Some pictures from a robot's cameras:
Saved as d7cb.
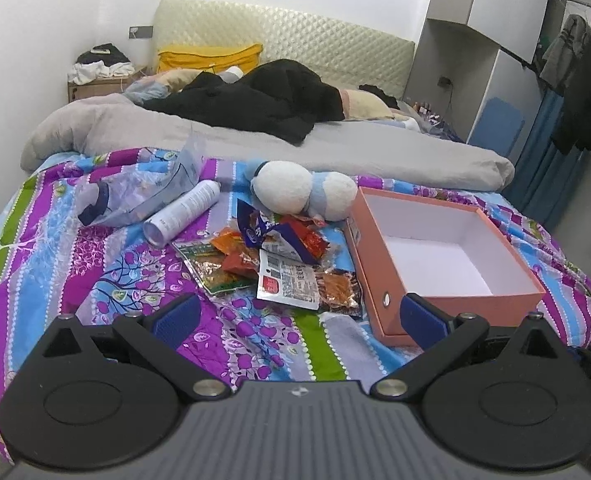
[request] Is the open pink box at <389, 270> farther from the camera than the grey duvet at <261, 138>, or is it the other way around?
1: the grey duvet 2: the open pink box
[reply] 1
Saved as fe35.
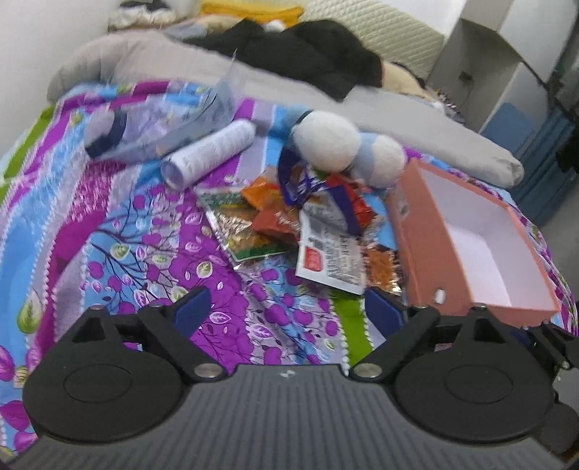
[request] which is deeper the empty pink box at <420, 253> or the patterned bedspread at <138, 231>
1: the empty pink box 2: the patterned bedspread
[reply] 1
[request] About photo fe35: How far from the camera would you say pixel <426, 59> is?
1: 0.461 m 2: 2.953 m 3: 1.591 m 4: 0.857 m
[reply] 3
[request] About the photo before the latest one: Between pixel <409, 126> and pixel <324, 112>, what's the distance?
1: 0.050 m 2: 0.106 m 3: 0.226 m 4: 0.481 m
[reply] 4
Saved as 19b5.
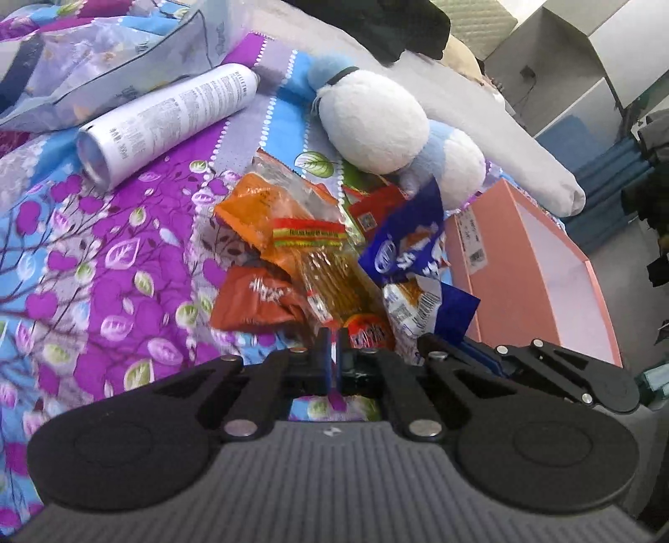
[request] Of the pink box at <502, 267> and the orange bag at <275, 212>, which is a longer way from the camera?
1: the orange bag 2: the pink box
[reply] 2
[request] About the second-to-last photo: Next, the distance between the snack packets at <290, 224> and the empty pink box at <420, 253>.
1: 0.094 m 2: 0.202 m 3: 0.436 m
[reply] 2
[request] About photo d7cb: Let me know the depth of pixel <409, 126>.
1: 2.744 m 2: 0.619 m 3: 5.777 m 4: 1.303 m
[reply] 4
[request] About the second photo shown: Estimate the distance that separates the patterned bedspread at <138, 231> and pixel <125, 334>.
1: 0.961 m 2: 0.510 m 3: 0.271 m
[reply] 3
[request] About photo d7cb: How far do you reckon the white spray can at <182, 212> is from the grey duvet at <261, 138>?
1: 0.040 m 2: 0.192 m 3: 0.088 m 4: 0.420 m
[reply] 4
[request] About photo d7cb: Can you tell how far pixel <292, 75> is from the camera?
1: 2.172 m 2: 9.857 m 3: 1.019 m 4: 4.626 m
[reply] 3
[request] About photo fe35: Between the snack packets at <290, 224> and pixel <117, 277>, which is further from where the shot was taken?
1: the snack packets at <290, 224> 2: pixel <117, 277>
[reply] 1
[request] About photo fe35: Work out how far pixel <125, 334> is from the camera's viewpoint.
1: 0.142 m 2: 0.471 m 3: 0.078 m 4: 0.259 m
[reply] 3
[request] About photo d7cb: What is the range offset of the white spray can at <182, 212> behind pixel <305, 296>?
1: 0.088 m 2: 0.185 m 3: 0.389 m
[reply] 1
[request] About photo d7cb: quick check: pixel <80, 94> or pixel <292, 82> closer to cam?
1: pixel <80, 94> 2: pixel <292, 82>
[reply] 2
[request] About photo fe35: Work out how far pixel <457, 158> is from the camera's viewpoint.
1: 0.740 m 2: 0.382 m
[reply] 1
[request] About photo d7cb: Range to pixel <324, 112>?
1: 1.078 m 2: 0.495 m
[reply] 1
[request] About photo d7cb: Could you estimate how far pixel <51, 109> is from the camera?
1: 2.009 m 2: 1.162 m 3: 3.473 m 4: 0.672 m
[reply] 2
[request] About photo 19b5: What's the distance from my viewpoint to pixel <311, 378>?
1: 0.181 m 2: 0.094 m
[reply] 2
